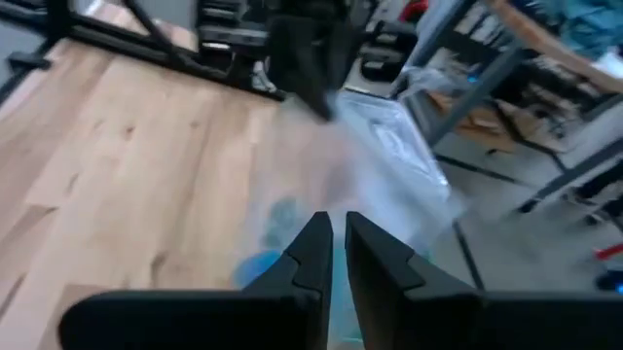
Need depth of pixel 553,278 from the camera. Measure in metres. Roughly 2.004 m
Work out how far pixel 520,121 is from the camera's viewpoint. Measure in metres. Roughly 2.208 m
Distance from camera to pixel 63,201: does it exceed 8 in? Yes
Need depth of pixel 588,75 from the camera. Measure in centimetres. Roughly 138.1 cm
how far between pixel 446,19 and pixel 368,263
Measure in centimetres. Roughly 215.9 cm
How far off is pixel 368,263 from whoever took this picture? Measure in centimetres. Roughly 8.2 cm
